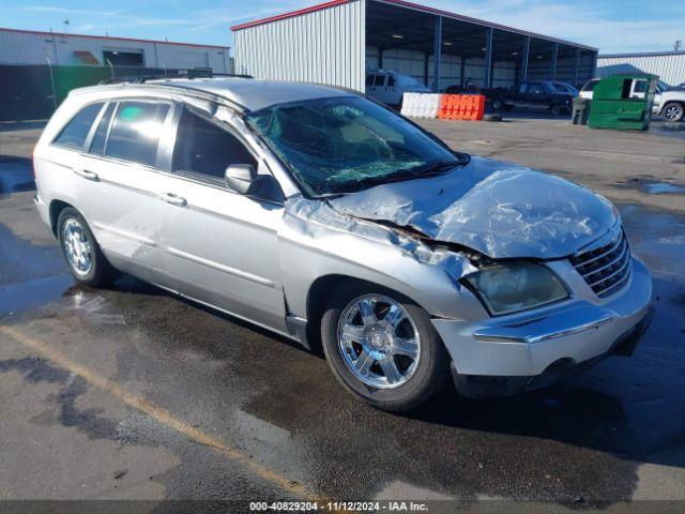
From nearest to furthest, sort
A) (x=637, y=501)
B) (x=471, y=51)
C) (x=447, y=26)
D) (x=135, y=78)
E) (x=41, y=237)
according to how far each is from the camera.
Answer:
(x=637, y=501)
(x=135, y=78)
(x=41, y=237)
(x=447, y=26)
(x=471, y=51)

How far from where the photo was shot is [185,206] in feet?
12.3

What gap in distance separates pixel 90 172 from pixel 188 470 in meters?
2.81

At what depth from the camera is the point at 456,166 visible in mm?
4078

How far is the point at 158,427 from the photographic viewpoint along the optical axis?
10.1 ft

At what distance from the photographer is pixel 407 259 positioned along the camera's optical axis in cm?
275

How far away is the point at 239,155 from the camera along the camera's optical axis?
3662 mm

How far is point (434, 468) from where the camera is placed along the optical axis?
2.71 metres

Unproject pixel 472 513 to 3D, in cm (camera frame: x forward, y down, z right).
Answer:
(242, 108, 55)

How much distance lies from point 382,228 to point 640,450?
1.67 metres

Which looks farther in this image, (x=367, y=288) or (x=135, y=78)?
(x=135, y=78)

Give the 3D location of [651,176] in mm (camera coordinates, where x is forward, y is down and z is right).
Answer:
(10828, -1532, 5855)

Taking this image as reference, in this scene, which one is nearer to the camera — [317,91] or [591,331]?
[591,331]

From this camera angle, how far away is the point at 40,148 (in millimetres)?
5297

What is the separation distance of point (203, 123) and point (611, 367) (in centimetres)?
310

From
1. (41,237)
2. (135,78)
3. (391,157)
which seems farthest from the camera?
(41,237)

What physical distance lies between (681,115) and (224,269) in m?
27.3

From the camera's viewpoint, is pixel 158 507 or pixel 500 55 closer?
pixel 158 507

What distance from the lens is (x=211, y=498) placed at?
2.56 m

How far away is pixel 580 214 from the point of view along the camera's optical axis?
321 centimetres

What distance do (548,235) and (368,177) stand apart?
118 cm

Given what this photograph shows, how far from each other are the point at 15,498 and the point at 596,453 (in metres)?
2.72

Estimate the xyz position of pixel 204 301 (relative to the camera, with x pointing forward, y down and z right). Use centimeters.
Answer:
(399, 31, -96)
